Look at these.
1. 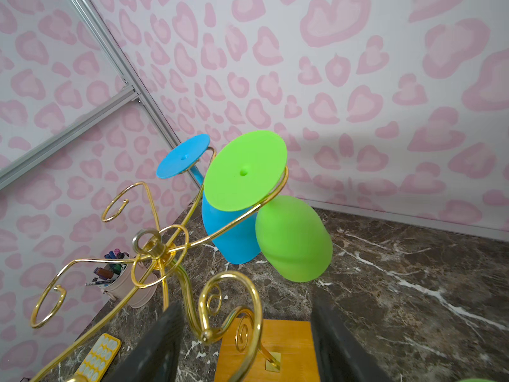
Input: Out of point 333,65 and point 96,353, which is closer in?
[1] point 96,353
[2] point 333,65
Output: 2
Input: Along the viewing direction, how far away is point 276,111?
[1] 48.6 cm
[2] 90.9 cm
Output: 1
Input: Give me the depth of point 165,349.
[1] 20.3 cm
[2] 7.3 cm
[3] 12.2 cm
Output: 2
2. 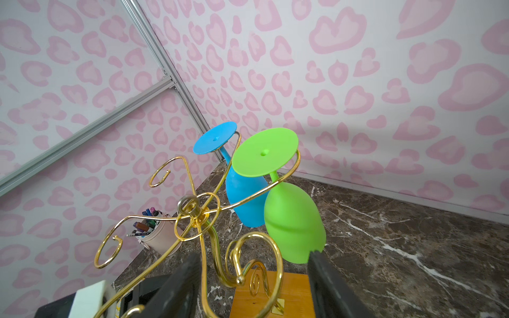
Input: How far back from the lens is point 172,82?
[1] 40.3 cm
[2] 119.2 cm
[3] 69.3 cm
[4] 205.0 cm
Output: 3
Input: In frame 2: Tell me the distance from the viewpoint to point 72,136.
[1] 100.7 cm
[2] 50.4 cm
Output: 2
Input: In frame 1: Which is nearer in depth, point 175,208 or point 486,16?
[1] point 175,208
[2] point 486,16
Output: 2
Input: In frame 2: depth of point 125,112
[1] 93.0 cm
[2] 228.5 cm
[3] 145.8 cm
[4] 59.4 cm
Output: 4
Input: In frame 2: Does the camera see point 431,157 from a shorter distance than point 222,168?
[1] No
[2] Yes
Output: 2
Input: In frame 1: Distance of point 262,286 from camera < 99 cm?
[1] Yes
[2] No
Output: 1
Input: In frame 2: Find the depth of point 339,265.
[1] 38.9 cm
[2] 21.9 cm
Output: 1
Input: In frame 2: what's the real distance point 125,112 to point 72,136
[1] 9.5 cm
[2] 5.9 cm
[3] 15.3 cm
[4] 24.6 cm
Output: 3
